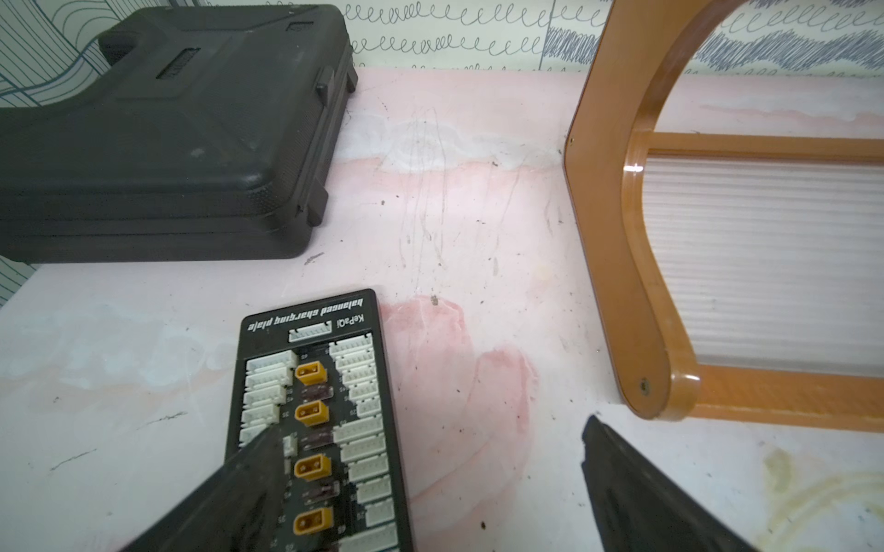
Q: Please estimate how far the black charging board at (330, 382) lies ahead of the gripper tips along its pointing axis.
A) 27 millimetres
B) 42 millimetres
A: B
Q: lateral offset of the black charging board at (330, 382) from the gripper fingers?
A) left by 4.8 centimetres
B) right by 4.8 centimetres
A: A
